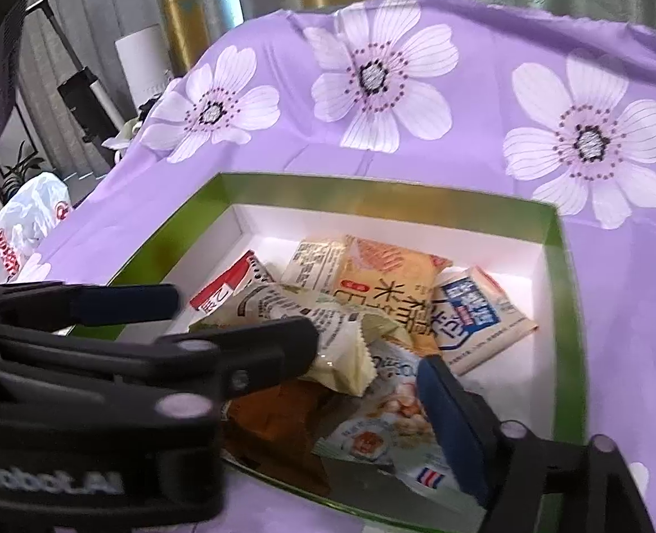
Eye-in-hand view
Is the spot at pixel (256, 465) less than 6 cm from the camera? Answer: nope
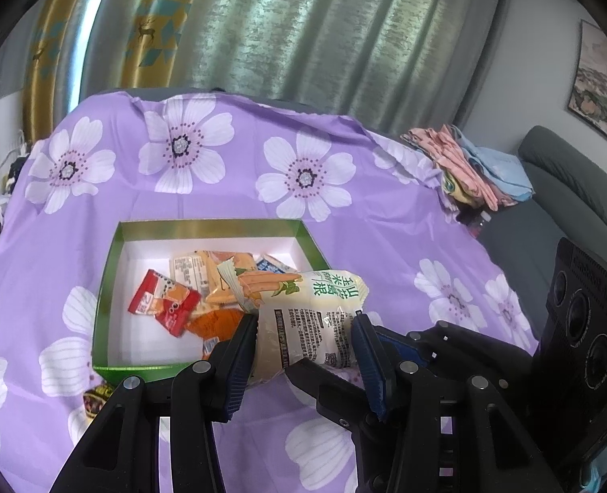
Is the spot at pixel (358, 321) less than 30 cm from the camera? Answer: yep
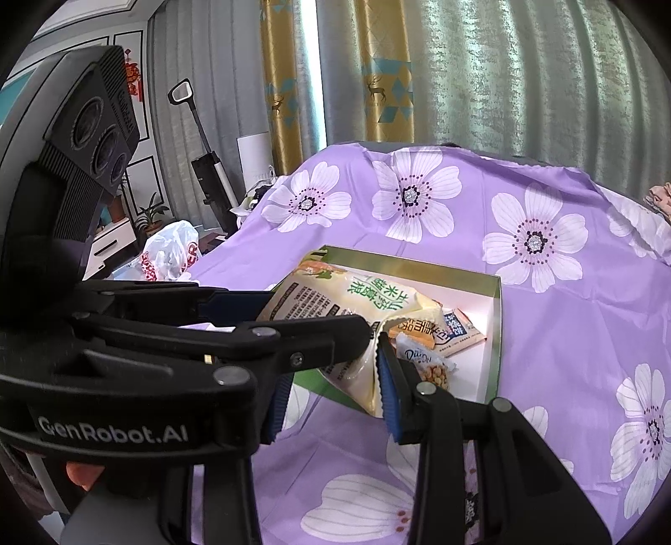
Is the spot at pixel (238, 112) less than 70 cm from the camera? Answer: nope
